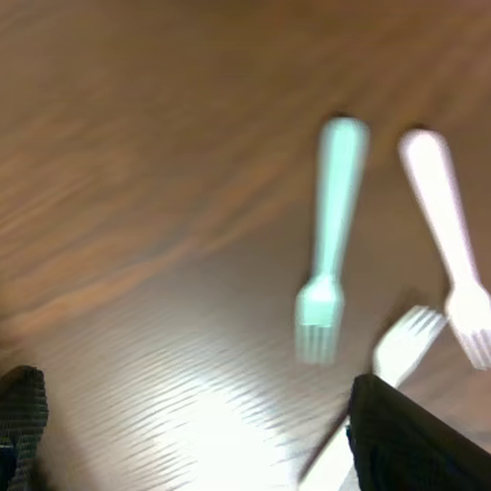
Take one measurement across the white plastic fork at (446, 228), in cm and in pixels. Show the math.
Physical size ≈ 16.8 cm
Edges: (418, 130), (488, 369)
Apparent size = sqrt((488 - 418)^2 + (369 - 130)^2) = 249 px
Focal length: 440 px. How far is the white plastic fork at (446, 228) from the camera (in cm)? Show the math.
Distance = focal length * physical size / apparent size = 440 * 16.8 / 249 = 29.7 cm
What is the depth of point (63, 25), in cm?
29.3
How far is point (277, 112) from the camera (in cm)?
28.9
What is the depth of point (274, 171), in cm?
29.4
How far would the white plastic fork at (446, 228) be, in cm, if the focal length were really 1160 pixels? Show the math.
Distance = focal length * physical size / apparent size = 1160 * 16.8 / 249 = 78.3 cm
